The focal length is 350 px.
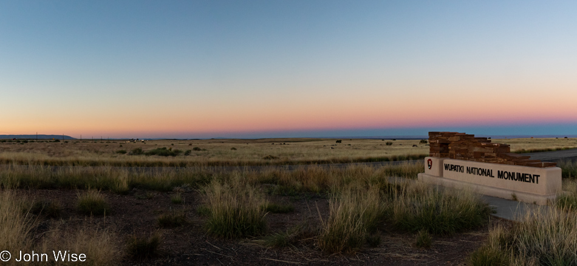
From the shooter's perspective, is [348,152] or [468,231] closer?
[468,231]

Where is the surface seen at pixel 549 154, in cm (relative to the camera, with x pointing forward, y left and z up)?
(3338, -2464, -204)

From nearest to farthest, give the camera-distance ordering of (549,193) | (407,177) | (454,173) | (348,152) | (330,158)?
(549,193)
(454,173)
(407,177)
(330,158)
(348,152)

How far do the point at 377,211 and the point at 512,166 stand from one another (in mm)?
5005

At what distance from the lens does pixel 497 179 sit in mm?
10227

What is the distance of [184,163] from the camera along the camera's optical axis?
76.8 ft

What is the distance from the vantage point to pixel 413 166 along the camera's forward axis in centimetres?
1773

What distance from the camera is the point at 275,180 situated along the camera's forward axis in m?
14.4

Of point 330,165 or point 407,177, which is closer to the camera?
point 407,177

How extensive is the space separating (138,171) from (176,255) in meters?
13.6

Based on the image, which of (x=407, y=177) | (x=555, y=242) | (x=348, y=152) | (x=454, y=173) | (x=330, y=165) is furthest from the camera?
(x=348, y=152)

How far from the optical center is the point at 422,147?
63.2m

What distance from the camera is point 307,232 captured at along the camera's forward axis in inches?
247

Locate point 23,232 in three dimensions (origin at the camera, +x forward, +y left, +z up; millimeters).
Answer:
(5418, 4057, -1523)

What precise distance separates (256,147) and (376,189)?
2455 inches

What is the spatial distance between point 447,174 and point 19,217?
11.9m

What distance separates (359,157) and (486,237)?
24.0 m

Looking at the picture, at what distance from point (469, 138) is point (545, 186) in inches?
117

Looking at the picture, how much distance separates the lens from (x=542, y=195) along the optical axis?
29.1 feet

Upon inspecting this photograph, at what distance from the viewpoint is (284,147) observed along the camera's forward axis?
6969 cm

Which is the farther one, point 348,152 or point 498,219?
point 348,152

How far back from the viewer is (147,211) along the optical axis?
28.3ft

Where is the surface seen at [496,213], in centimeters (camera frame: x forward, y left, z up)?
(784, -462, -179)
